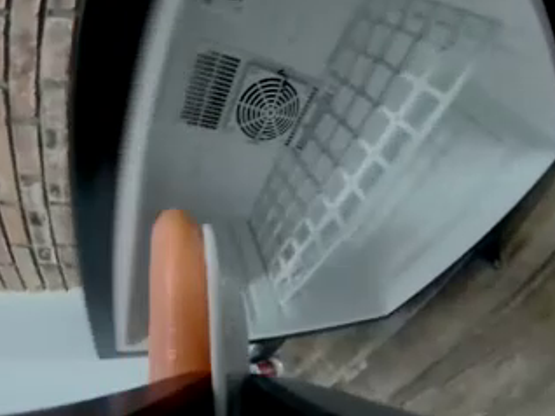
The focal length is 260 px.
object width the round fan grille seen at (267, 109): 7.9 cm
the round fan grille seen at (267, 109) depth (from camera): 29.1 cm
